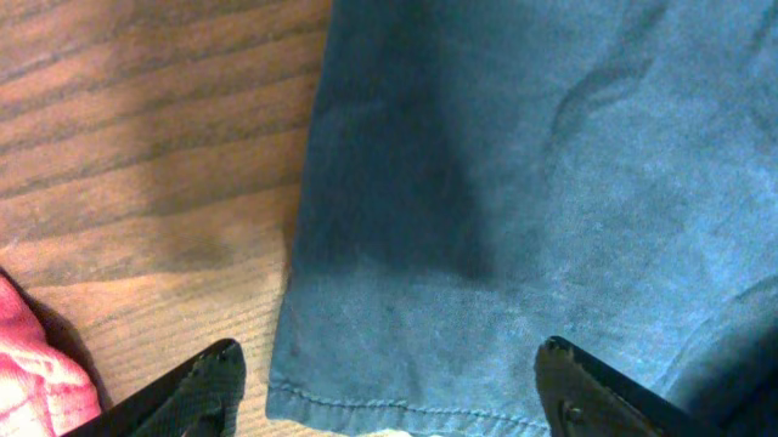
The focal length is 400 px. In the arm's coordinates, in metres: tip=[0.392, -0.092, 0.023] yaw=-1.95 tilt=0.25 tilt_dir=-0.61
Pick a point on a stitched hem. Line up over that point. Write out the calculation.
Stitched hem: pixel (333, 414)
Spot straight below the gripper: (383, 304)
Gap right in the image ~ -0.016 m
Gap up in the image ~ -0.040 m
Image right, in the arm's axes = (cos(yaw), sin(yaw)) = (cos(-1.95), sin(-1.95)) = (-0.370, -0.929)
Image up, in the arm's axes = (-sin(yaw), cos(yaw)) = (0.929, -0.370)
Move = gap right * image right + gap up * image up = -0.016 * (-0.370, -0.929) + (-0.040) * (0.929, -0.370) = (-0.031, 0.030) m
Goal = tip + move = (0.392, -0.092) + (-0.031, 0.030) = (0.361, -0.062) m
Length of the move = sqrt((-0.031)**2 + 0.030**2) = 0.043 m
Lined up to begin with (within 0.02 m)? 0.043 >= 0.02, so no
